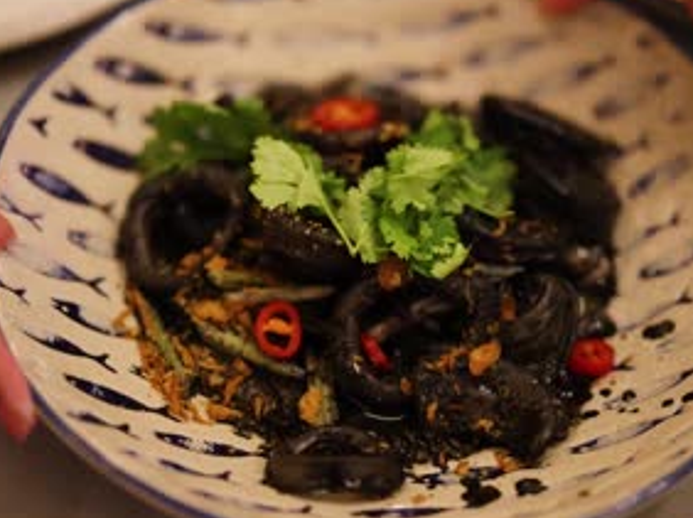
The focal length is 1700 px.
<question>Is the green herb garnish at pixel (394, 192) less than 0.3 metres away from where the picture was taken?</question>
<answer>No.</answer>
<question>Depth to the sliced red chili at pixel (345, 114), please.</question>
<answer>0.57 metres.</answer>
